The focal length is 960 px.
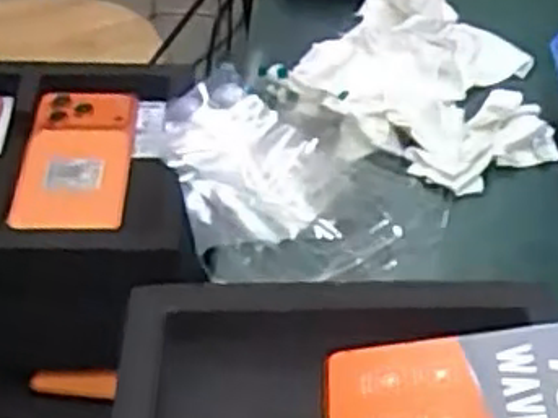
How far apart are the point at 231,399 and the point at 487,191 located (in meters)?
0.230

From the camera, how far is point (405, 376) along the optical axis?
46.0cm

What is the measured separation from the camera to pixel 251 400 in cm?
46.5

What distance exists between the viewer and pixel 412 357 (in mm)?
467

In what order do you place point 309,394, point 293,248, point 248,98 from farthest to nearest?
1. point 248,98
2. point 293,248
3. point 309,394

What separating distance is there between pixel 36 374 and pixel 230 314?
0.903 feet

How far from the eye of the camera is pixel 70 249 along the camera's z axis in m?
0.622

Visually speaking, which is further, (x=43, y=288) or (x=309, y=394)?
(x=43, y=288)

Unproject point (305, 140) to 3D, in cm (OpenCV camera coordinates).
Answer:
(1.7, -4.4, 61.4)

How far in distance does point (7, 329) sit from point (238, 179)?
204mm

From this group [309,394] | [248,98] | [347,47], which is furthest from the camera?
[347,47]

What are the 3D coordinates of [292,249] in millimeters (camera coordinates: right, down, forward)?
(8, 24, 562)

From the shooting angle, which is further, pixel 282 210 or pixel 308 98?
pixel 308 98

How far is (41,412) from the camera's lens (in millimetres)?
681

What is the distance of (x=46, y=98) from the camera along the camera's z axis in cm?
74.8

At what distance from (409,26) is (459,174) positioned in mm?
148

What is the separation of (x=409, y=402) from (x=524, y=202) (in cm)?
19.4

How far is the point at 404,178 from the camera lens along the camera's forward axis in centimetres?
60.2

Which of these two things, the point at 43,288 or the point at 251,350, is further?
the point at 43,288

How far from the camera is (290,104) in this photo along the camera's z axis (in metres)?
0.655

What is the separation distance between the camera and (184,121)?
0.632 metres

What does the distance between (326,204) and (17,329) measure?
237 millimetres

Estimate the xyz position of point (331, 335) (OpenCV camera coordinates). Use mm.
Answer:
(26, 64, 484)
